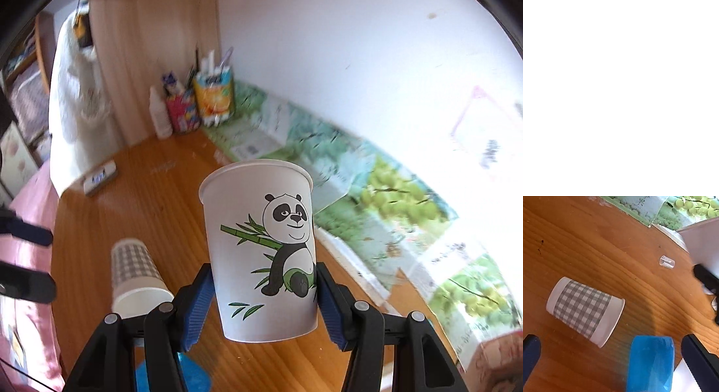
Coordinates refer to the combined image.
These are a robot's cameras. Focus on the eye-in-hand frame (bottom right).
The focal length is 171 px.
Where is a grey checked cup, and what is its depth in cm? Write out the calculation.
Location: (584, 310)
Opposite edges: (550, 293), (616, 325)
Apparent size = √((616 - 550)² + (325 - 293)²) = 73 px
Actual size ≈ 8.7 cm
Distance = focal length · actual size / apparent size = 171 · 8.7 / 73 = 20.4 cm
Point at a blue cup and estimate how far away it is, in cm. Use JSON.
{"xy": [650, 370], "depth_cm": 20.7}
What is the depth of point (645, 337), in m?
0.227
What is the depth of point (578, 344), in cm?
24.1
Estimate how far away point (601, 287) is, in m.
0.271
